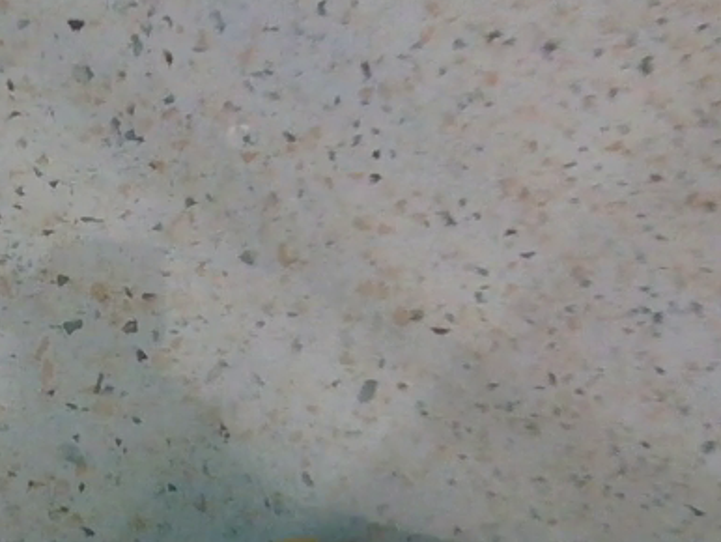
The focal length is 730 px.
The depth at the spot at [690, 391] is 18.6cm.
The depth at the spot at [720, 105] is 19.2cm.
The depth at the spot at [718, 365] is 18.9cm.
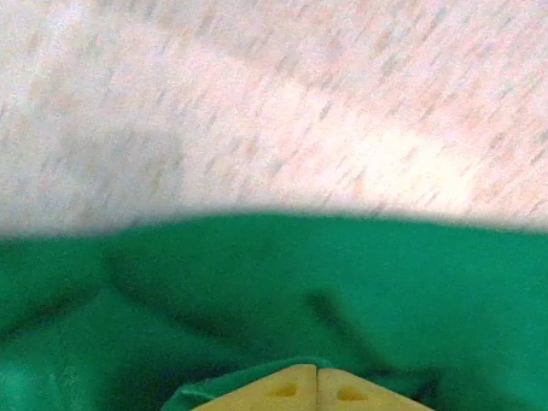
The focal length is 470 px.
The depth at the spot at [24, 389] is 12.1cm.
The depth at the spot at [40, 224] is 13.7cm.
The depth at the spot at [362, 381] is 8.1cm.
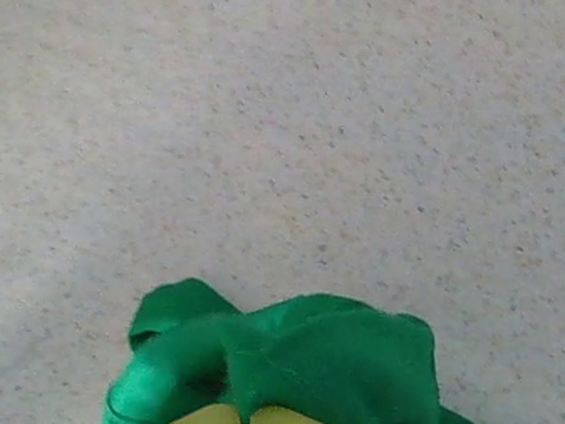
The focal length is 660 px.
The depth at the spot at [188, 263] is 42.5cm.
The depth at the spot at [482, 381] is 34.4cm.
The depth at the spot at [550, 72] is 41.3cm.
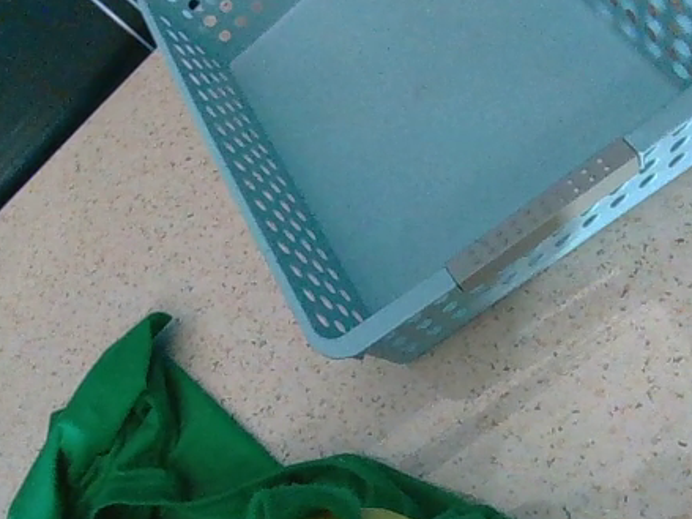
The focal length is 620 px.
The depth at the spot at [172, 117] is 47.5cm.
The depth at the spot at [427, 379] is 31.7cm.
The depth at the spot at [177, 291] is 41.7cm.
